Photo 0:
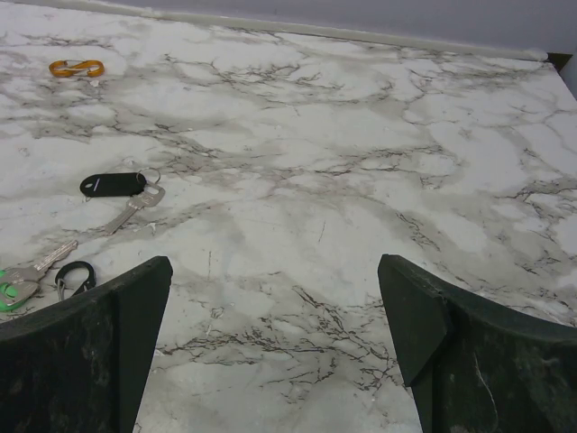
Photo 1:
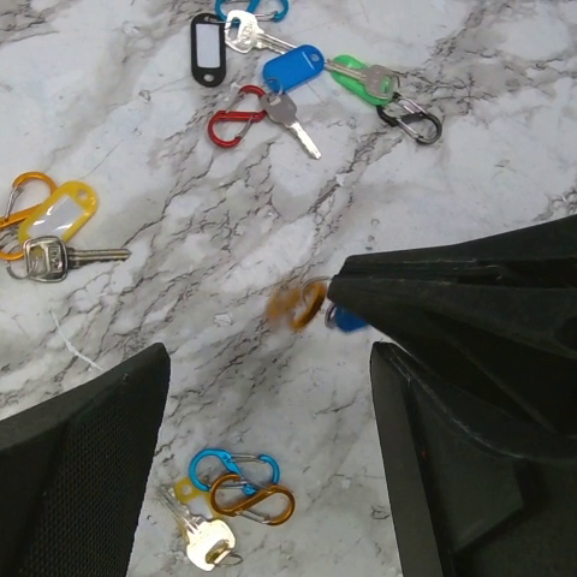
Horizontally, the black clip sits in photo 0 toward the left.
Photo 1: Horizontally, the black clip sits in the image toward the right.
